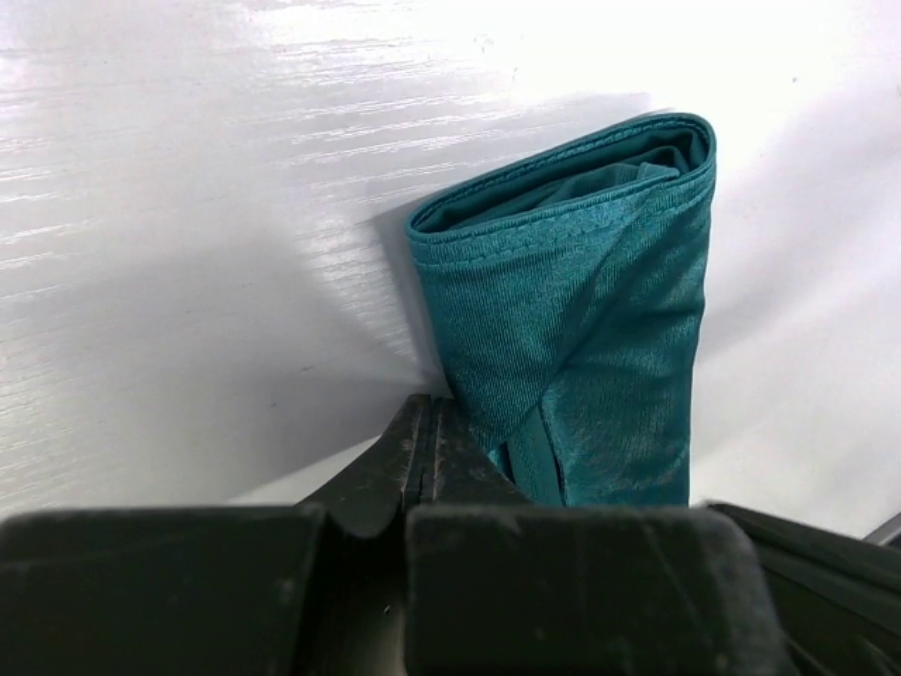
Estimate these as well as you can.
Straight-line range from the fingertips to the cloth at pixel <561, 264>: 5.2 cm.
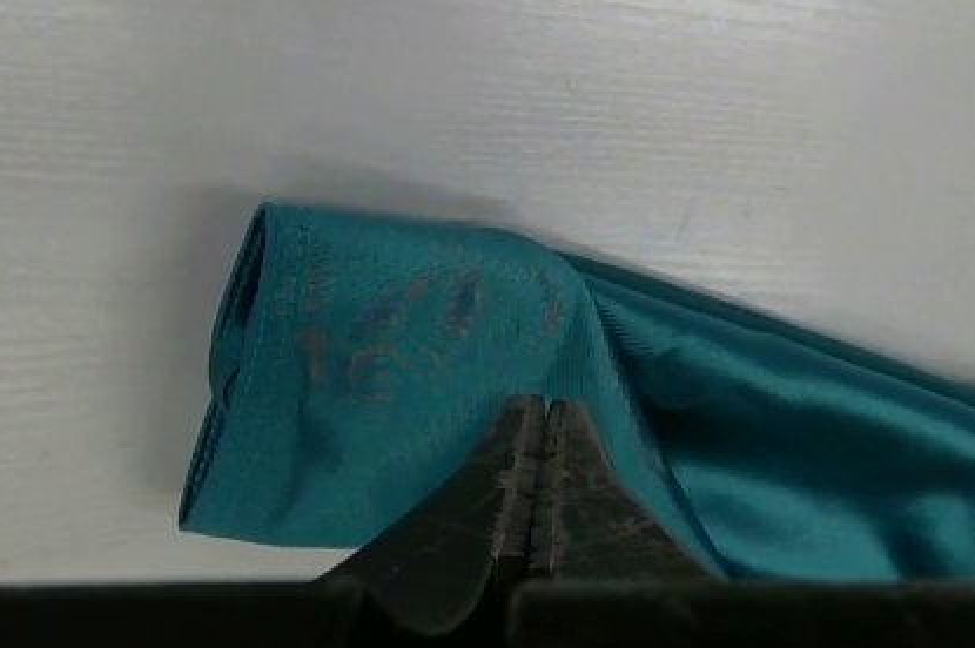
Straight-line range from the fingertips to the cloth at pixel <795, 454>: 12.7 cm.
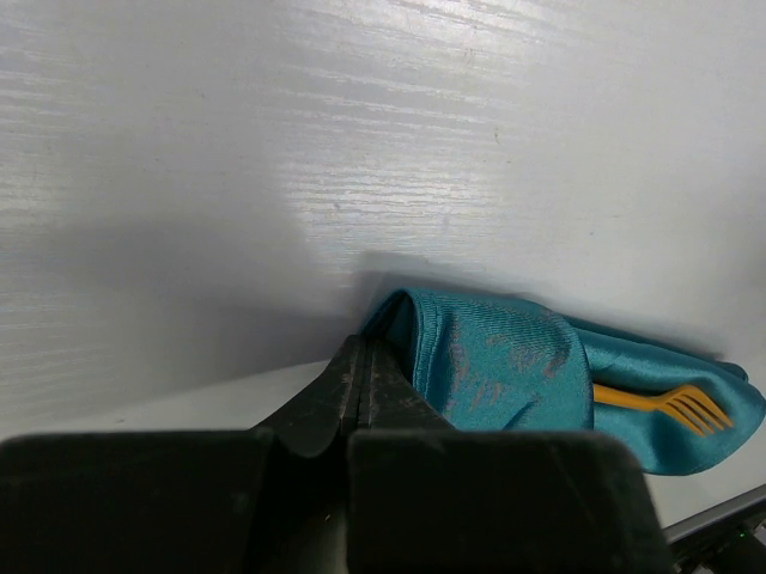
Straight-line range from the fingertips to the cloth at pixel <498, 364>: 4.3 cm.
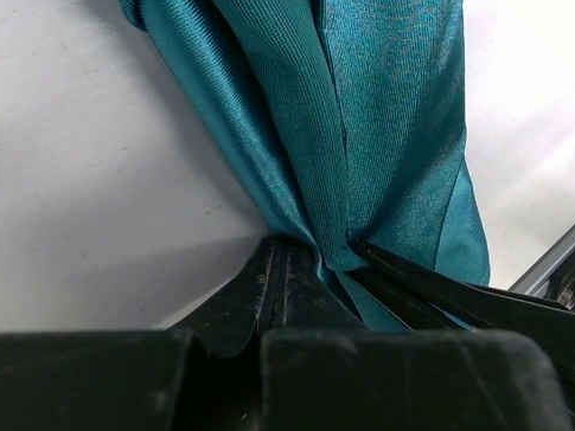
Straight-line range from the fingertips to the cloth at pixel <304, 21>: 7.3 cm.
